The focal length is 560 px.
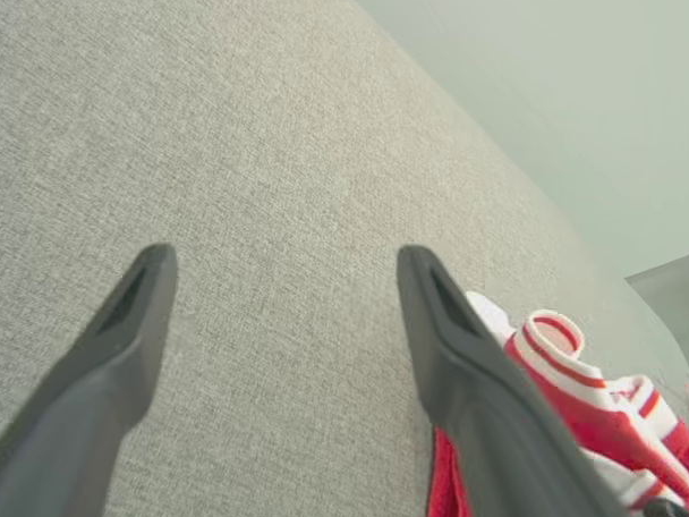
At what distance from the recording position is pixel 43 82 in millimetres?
181

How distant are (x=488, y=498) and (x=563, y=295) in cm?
41.0

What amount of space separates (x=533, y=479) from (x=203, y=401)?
5.74 inches

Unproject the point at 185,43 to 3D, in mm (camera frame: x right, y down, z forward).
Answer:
(-72, -98, 240)

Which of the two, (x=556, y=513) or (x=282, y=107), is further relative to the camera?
(x=282, y=107)

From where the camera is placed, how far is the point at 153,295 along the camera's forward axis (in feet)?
0.284

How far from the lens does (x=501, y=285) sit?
0.371m

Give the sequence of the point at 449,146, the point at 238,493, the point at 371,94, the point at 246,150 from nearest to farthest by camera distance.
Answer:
1. the point at 238,493
2. the point at 246,150
3. the point at 371,94
4. the point at 449,146

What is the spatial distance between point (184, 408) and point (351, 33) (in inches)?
11.41

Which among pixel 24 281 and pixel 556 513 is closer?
pixel 556 513

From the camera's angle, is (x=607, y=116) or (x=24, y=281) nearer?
(x=24, y=281)

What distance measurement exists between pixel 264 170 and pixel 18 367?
5.24 inches

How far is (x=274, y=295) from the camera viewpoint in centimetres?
22.7

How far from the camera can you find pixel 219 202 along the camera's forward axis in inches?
8.72

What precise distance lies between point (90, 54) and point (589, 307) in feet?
1.430

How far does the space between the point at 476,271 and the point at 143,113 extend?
0.223m

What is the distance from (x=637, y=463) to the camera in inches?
8.43

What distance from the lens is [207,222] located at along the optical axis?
21.4 centimetres

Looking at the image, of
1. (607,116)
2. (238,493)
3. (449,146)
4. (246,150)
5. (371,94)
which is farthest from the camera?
(607,116)

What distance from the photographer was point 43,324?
0.159 m

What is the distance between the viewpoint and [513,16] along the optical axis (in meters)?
0.740

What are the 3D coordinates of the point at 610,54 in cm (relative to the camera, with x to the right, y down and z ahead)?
(35.3, -27.3, 77.0)

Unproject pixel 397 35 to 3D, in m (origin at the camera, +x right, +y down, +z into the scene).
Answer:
(0.073, -0.310, 0.768)
